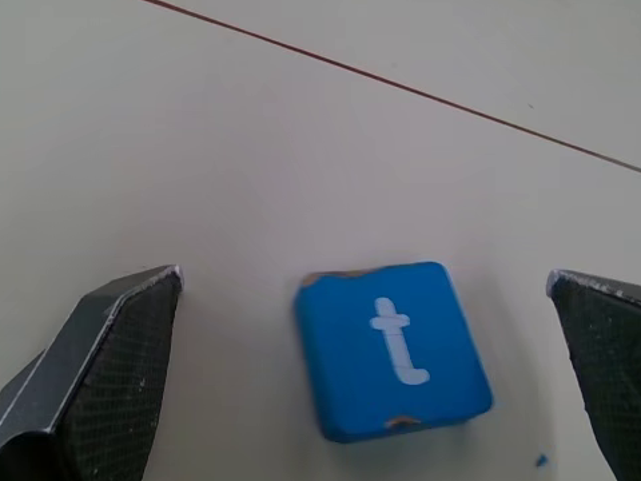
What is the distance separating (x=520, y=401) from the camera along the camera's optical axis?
0.365 feet

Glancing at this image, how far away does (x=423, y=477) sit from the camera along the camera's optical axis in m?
0.099

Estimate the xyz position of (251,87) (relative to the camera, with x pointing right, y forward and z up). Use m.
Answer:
(-0.018, 0.137, 0.040)

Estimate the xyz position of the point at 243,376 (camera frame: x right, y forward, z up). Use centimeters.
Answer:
(-1.5, 9.9, -2.6)

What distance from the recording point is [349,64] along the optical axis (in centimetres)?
15.2

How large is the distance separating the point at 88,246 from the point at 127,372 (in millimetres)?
38

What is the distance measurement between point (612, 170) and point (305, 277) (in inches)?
4.18

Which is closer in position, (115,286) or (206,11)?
(115,286)

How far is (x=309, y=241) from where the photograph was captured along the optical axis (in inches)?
4.59

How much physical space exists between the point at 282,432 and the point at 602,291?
2.32 inches

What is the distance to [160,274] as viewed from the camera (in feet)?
0.300

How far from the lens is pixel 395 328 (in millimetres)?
102

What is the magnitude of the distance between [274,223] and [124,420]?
0.057 meters

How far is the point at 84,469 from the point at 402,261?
0.265 ft

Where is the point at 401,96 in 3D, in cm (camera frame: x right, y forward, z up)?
(2.2, 15.1, 4.0)

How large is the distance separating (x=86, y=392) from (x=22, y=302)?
0.042m

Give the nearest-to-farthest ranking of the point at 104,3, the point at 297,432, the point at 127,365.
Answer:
the point at 127,365 < the point at 297,432 < the point at 104,3

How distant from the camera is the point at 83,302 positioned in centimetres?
7.3

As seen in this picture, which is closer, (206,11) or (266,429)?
(266,429)

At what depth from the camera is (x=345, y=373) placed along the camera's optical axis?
9.5 centimetres

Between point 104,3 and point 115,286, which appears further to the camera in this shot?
point 104,3

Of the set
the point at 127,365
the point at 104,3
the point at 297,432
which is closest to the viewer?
the point at 127,365

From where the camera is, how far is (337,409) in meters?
0.091
